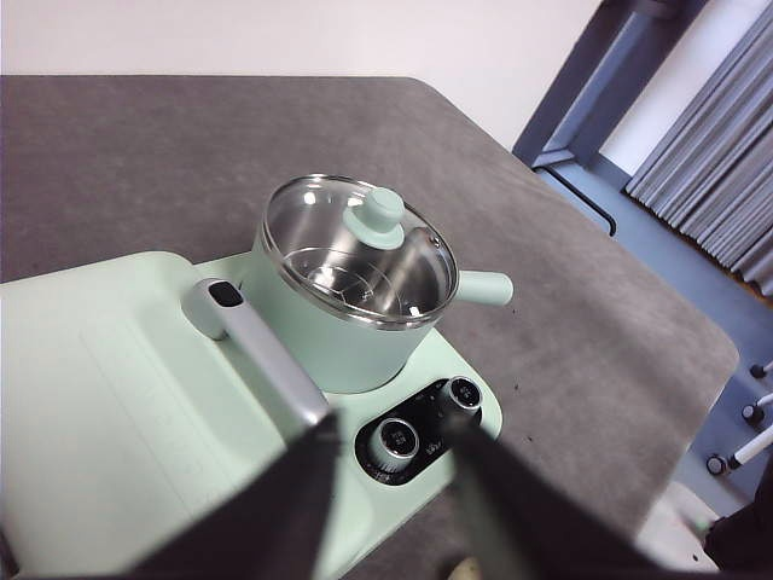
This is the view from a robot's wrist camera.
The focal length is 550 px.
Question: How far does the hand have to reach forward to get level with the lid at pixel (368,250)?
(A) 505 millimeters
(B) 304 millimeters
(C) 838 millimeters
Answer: B

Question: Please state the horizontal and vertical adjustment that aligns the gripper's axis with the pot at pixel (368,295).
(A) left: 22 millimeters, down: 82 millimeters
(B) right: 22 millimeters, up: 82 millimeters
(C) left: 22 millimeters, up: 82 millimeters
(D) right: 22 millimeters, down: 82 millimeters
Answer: A

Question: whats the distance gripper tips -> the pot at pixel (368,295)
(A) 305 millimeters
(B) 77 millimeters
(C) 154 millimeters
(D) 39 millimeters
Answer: A

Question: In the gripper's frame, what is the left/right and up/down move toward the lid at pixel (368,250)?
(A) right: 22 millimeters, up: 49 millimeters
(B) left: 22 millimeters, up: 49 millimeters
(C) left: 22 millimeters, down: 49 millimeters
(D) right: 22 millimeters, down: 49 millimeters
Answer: C

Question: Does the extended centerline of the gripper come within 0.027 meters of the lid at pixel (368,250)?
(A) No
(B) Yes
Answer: A

